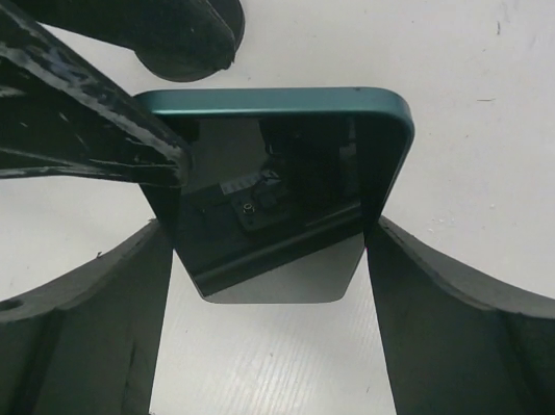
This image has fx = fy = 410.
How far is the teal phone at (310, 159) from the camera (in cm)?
10.8
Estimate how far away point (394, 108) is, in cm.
9.0
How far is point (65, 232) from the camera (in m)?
0.373
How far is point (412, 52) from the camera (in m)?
0.360
